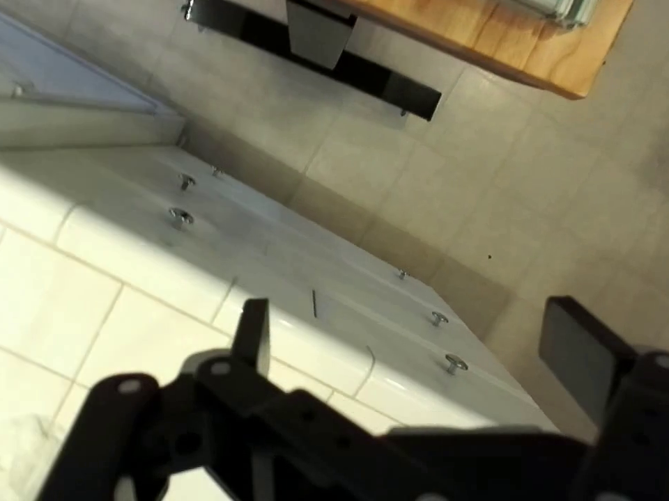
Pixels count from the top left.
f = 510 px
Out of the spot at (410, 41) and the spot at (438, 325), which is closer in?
spot at (438, 325)

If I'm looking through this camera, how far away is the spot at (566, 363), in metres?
0.15

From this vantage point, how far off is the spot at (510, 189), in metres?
1.48

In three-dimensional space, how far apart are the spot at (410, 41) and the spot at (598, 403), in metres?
1.36

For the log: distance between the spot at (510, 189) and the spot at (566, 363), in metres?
1.41

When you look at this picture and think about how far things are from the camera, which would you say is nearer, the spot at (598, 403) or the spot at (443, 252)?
spot at (598, 403)

